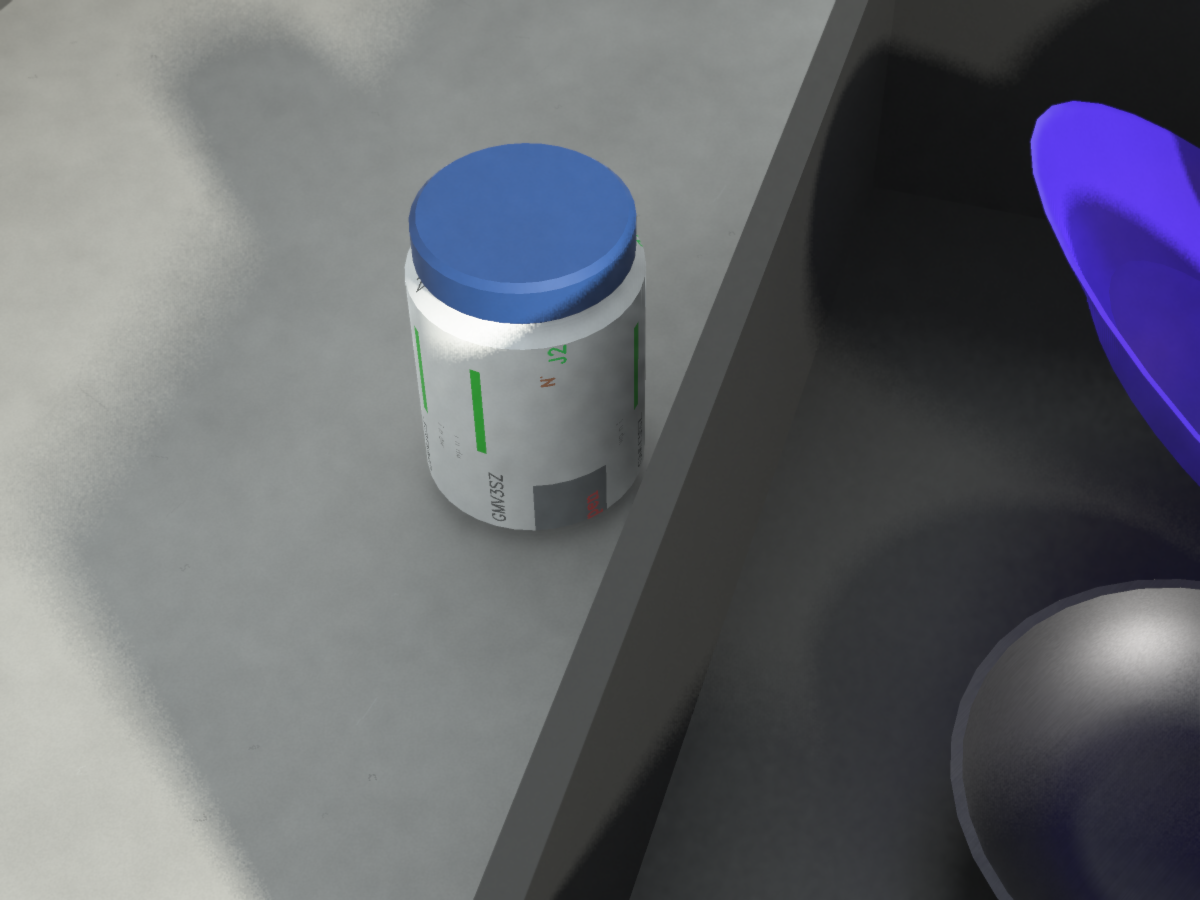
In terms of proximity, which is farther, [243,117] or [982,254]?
[243,117]

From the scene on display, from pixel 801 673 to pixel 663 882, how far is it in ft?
0.25

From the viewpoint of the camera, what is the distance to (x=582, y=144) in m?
0.69

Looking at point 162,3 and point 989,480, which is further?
point 162,3

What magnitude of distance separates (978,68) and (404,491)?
237 millimetres

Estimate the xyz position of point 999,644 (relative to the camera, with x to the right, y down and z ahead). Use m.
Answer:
(0.106, 0.052, 0.490)

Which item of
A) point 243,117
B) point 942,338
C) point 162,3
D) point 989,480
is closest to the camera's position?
point 989,480

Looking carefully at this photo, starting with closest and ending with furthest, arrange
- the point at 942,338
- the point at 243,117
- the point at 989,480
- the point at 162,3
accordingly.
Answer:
the point at 989,480 → the point at 942,338 → the point at 243,117 → the point at 162,3

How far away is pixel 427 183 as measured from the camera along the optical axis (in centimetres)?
51.4

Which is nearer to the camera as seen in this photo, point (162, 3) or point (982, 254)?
point (982, 254)

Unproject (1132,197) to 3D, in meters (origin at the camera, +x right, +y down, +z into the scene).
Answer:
(0.149, -0.070, 0.515)

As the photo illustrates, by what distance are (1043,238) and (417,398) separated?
0.23 meters

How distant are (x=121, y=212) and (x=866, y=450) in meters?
0.28

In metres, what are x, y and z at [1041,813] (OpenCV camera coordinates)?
(0.116, 0.095, 0.483)

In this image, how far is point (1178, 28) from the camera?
0.58 metres

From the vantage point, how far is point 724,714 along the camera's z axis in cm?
51.2

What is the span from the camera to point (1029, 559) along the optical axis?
54.8cm

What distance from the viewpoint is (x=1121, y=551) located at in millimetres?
549

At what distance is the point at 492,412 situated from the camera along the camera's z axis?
0.52 m

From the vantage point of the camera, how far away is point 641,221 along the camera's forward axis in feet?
2.15

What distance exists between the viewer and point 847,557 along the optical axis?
549 mm

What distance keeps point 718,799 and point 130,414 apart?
0.23 meters
